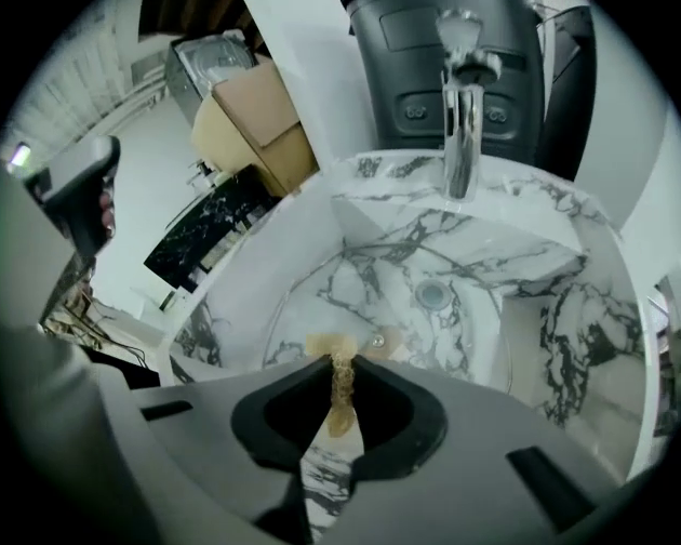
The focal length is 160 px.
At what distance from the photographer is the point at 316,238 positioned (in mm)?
276

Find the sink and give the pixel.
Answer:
(515, 202)

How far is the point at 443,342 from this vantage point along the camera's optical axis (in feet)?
0.645

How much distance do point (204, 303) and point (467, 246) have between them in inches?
13.20

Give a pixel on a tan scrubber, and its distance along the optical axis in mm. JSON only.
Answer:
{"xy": [338, 390], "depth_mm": 96}

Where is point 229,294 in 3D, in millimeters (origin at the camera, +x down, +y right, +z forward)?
(27, -136, 179)

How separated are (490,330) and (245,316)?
350mm

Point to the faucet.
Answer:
(463, 116)

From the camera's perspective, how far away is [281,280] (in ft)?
0.791

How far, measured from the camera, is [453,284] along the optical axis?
243 millimetres

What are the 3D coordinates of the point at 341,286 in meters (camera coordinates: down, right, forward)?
(0.026, 0.001, 0.312)

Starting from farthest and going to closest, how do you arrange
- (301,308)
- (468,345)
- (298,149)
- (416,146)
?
1. (298,149)
2. (416,146)
3. (301,308)
4. (468,345)

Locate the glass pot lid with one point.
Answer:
(319,289)

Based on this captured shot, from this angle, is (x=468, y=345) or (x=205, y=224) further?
(x=205, y=224)

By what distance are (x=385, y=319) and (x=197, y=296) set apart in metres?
0.260

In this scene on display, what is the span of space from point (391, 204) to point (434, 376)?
0.208 m

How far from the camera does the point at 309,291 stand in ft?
0.984

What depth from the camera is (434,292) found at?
24.7 centimetres

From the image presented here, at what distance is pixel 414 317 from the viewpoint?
0.233 meters

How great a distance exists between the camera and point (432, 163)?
19.7 cm

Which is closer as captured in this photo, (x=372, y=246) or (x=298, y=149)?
(x=372, y=246)
